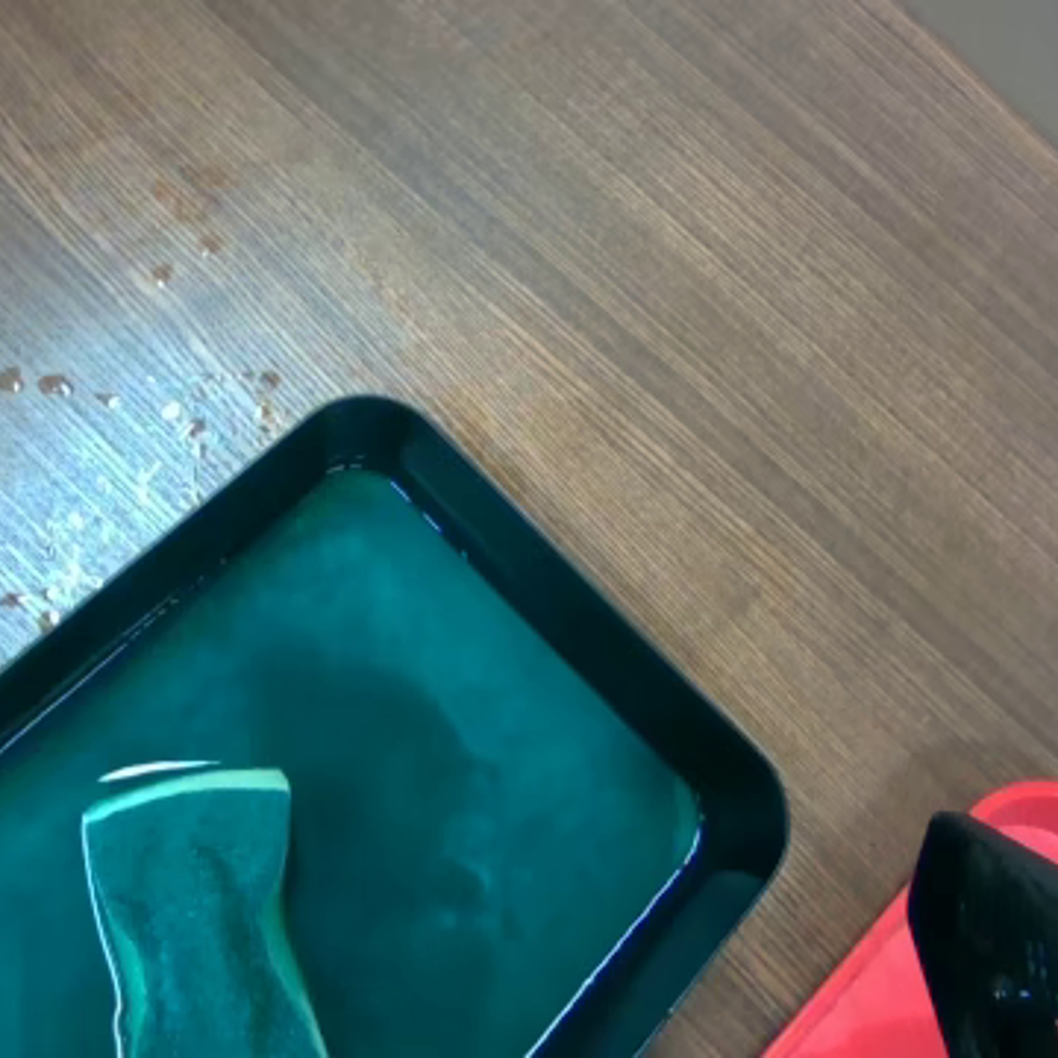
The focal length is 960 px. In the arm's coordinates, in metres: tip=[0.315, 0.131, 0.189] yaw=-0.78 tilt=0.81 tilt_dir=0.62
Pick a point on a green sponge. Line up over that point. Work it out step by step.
Green sponge: pixel (186, 836)
Where the gripper would land: (310, 863)
Error right in the image: about -0.035 m
Error up in the image: about 0.007 m
Image right, in the arm's axes = (cos(yaw), sin(yaw)) = (cos(-0.78), sin(-0.78)) = (0.711, -0.703)
Image up, in the arm's axes = (-sin(yaw), cos(yaw)) = (0.703, 0.711)
Move = error right * image right + error up * image up = -0.035 * (0.711, -0.703) + 0.007 * (0.703, 0.711) = (-0.020, 0.030) m
New position = tip + move = (0.315, 0.131) + (-0.020, 0.030) = (0.295, 0.161) m
Distance to move = sqrt((-0.020)^2 + 0.030^2) = 0.036 m
Lined up already (within 0.02 m)? 0.036 >= 0.02, so no
